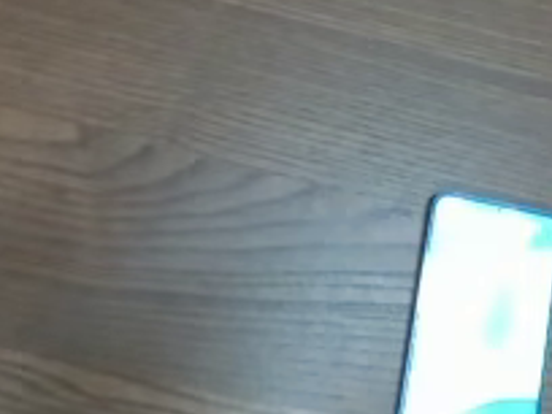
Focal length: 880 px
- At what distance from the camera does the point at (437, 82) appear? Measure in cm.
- 50.3cm
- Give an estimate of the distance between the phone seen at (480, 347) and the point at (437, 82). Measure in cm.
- 15.0cm
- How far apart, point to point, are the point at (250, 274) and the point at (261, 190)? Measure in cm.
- 4.6cm
